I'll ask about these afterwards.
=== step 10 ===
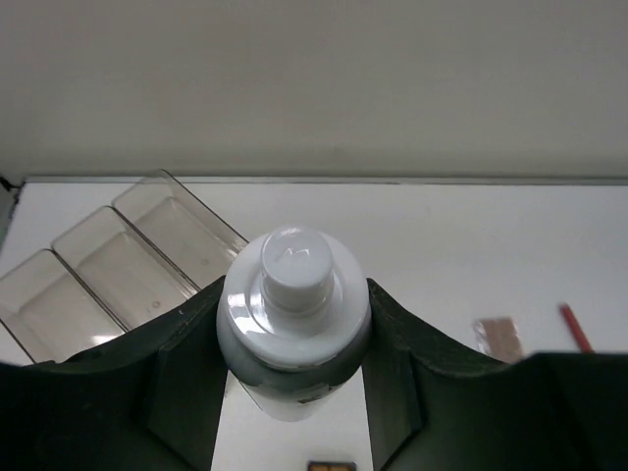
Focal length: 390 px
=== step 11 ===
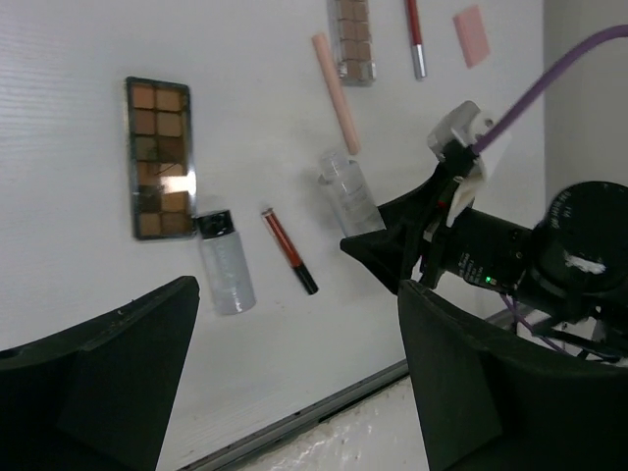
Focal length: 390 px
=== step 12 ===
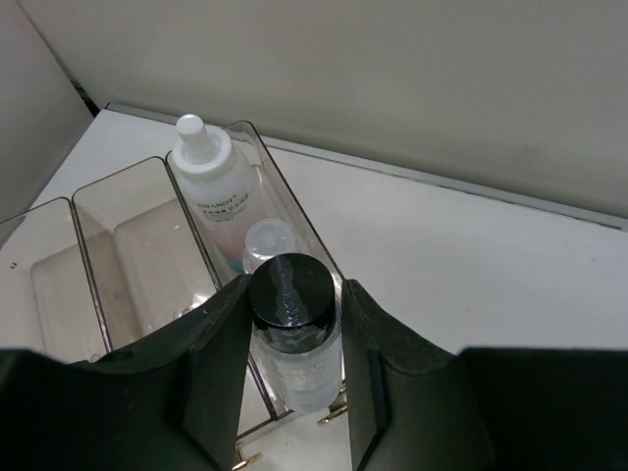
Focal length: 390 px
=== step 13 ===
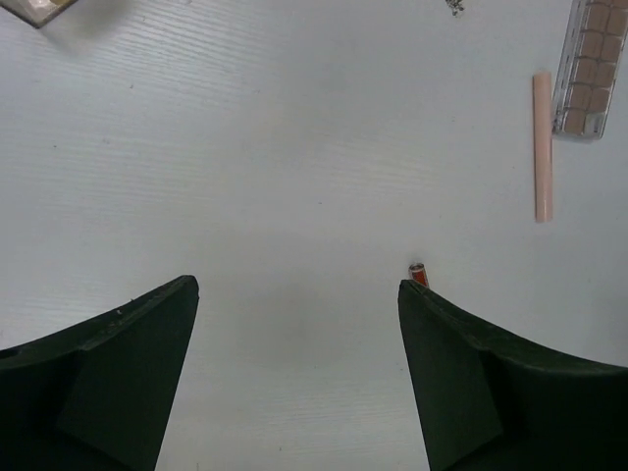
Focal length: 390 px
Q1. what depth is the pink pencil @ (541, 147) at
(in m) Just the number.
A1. 0.333

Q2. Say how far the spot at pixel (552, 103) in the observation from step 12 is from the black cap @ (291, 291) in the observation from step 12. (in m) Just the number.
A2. 0.257

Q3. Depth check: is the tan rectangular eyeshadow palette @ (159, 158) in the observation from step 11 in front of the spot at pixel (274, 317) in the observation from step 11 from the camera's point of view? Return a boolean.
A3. True

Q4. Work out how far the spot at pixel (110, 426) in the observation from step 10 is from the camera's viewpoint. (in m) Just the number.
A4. 0.061

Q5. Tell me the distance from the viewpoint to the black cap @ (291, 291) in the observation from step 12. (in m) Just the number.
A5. 0.126

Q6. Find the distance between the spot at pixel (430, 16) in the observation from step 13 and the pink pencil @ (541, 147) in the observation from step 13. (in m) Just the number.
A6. 0.149

